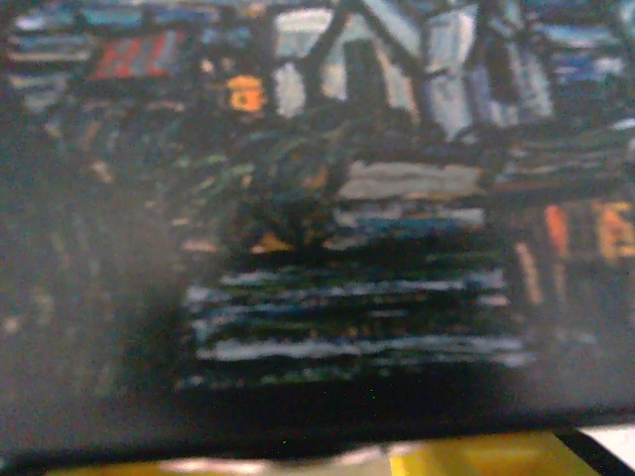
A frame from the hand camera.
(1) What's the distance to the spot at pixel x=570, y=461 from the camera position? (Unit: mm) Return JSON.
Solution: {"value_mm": 54}
